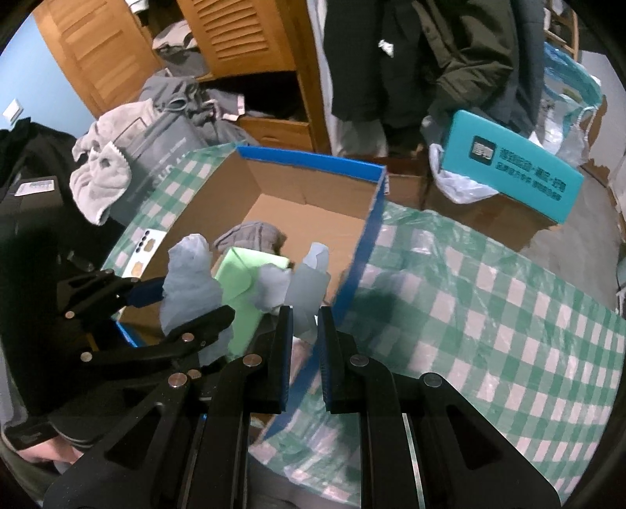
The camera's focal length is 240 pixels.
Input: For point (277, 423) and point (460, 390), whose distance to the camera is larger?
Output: Point (460, 390).
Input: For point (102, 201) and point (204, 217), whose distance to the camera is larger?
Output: Point (102, 201).
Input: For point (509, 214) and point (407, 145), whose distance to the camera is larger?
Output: Point (407, 145).
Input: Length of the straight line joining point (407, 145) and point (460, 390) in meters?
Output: 0.779 m.
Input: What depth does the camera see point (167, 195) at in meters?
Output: 0.491 m.
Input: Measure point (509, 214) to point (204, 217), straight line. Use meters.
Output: 0.626 m.
